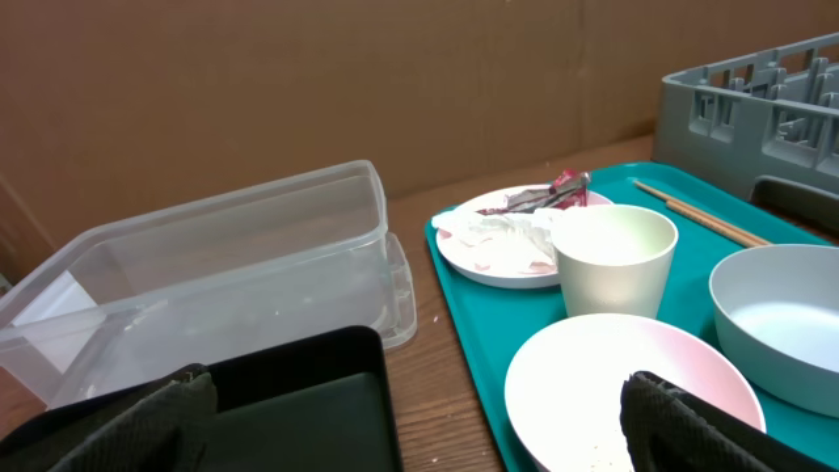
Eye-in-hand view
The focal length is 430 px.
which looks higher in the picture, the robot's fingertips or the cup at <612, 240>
the cup at <612, 240>
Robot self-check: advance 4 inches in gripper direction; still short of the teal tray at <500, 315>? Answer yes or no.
yes
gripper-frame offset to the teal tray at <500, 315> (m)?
0.068 to the right / 0.145 down / 0.224 forward
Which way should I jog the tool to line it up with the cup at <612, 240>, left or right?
right
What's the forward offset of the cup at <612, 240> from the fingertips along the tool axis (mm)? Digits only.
199
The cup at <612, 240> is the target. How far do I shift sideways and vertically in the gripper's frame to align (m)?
0.137 to the right / 0.062 down
